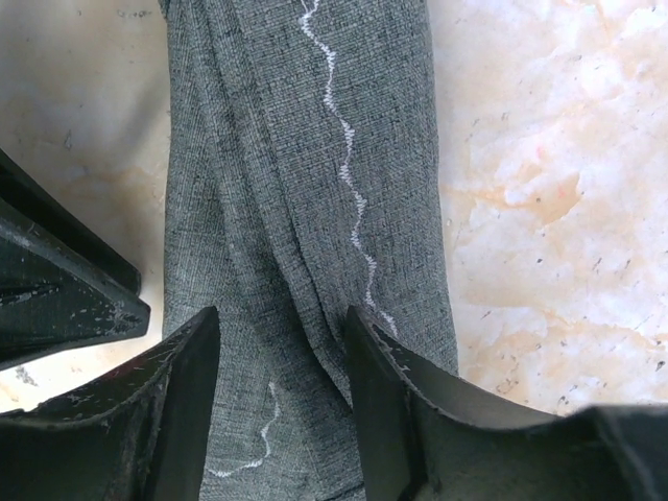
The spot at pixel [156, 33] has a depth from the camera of 151 millimeters.
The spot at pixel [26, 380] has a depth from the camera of 186 millimeters.
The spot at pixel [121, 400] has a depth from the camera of 71 millimeters.
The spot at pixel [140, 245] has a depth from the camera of 172 millimeters.
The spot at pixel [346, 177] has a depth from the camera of 140 millimeters.
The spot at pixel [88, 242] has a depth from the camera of 149 millimeters.
